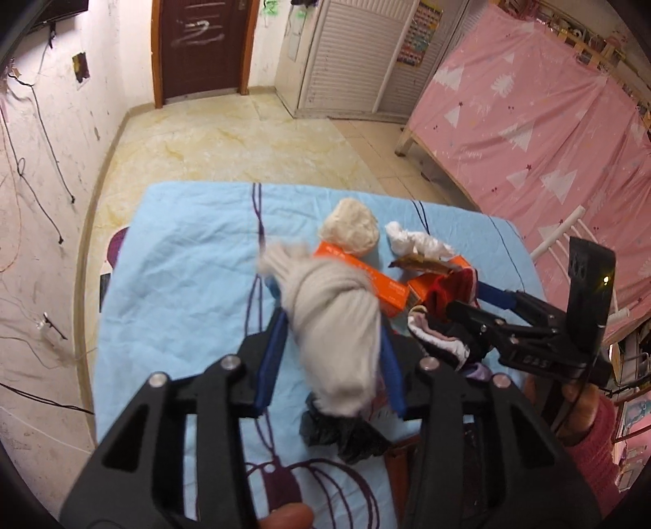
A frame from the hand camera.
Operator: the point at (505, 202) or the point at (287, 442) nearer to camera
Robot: the point at (287, 442)
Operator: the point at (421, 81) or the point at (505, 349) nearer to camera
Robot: the point at (505, 349)
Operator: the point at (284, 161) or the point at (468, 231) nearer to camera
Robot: the point at (468, 231)
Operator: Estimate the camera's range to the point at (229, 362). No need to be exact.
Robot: ~3 in
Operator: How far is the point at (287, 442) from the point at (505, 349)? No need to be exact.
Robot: ~7 in
